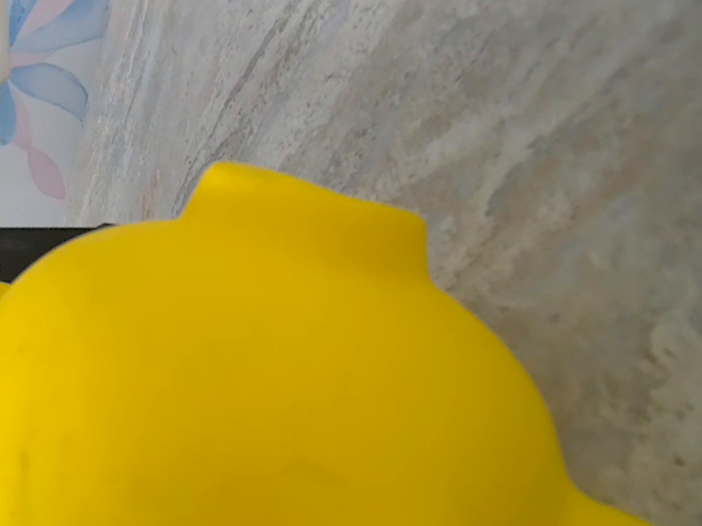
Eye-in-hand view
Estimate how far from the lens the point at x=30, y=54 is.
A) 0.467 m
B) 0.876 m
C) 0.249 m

A

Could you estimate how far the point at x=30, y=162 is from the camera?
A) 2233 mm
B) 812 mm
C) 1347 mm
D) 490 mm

D

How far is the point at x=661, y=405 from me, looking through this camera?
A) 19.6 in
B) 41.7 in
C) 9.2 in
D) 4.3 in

D

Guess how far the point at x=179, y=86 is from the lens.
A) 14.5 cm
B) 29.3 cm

B

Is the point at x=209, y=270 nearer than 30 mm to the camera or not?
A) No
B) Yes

A

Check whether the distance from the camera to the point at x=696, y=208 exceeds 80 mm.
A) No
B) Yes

B

